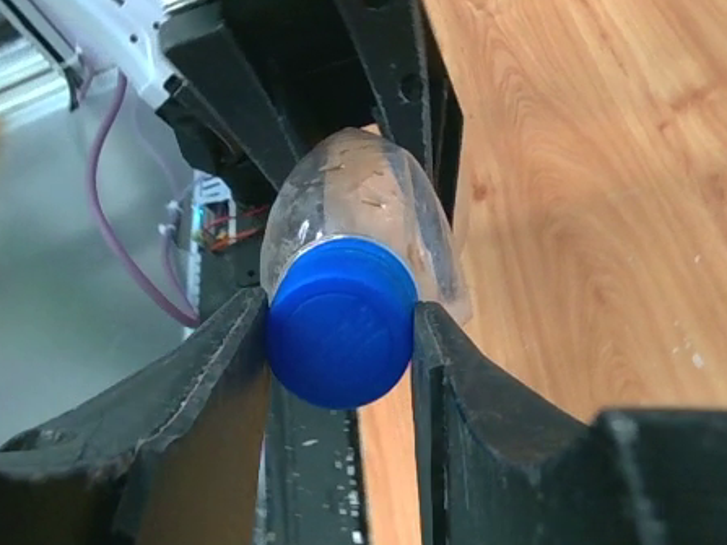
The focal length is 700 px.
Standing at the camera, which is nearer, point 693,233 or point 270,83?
point 270,83

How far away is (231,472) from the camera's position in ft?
0.36

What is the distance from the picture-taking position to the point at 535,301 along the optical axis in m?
0.47

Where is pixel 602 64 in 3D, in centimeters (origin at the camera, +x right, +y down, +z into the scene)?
(19.5, -16.9, 55.5)

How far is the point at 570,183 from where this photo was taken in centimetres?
50.5

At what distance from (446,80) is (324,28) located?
0.185 ft

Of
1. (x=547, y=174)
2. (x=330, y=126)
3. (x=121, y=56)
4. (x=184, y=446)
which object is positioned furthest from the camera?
(x=547, y=174)

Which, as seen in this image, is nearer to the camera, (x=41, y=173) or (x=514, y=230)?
(x=514, y=230)

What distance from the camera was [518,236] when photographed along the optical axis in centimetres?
49.8

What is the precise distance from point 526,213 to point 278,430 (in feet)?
0.76

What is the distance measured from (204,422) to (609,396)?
0.37m

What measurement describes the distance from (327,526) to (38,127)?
2.059 feet

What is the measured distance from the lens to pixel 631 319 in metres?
0.43

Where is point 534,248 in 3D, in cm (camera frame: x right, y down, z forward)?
(12.0, -1.8, 48.8)

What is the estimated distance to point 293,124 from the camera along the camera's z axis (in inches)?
8.75

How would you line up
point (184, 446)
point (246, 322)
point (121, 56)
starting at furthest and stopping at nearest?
1. point (121, 56)
2. point (246, 322)
3. point (184, 446)

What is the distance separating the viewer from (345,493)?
1.462 feet

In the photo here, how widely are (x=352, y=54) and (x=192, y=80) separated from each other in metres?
0.05

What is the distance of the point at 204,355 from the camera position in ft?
0.35

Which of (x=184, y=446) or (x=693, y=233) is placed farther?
(x=693, y=233)

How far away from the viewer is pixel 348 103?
243 mm

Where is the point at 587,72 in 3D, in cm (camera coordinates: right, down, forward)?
(18.3, -16.3, 55.7)

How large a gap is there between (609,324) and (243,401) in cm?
36.7
